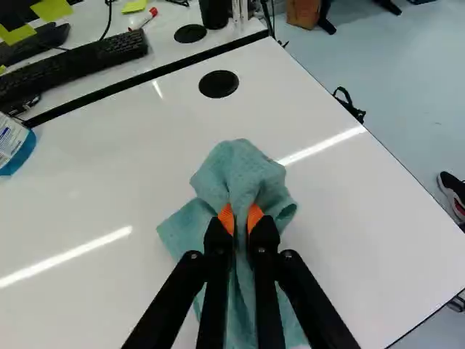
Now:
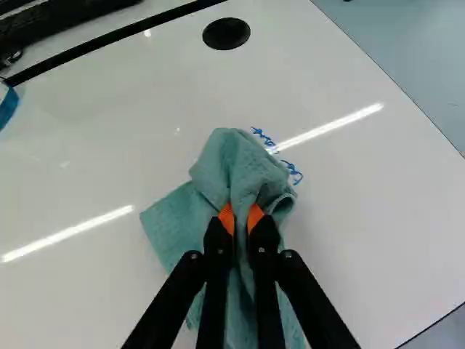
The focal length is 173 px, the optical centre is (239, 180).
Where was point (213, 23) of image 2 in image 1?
[207, 75]
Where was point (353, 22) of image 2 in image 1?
[336, 55]
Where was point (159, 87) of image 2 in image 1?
[162, 130]
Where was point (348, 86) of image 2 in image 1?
[321, 127]
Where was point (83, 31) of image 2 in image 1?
[95, 80]
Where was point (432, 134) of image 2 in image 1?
[394, 166]
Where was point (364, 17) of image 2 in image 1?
[345, 50]
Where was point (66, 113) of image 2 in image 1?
[79, 153]
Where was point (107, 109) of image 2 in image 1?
[117, 149]
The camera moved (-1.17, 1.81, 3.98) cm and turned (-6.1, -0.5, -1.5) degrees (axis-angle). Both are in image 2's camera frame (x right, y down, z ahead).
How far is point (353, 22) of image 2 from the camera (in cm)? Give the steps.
Match in image 1: (336, 55)
Lens distortion: small
Without the rotation = (336, 55) rotated by (6.1, 0.5, 1.5) degrees = (351, 27)
Shift in y = 27 - 22 = 5 px, too small to triangulate
Estimated depth: about 139.7 cm
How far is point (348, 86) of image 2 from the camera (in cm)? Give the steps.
Match in image 1: (321, 127)
Lens distortion: small
Without the rotation = (321, 127) rotated by (6.1, 0.5, 1.5) degrees = (328, 108)
Shift in y = 108 - 86 = 22 px
Pixels from centre = 108 - 180 = -72 px
Depth = (focal length * move down - pixels from centre * move ahead) / shift = (173 * 1.81 - (-72) * 3.98) / 22 = (313.13 - (-286.56)) / 22 = 599.69 / 22 = 27.3 cm
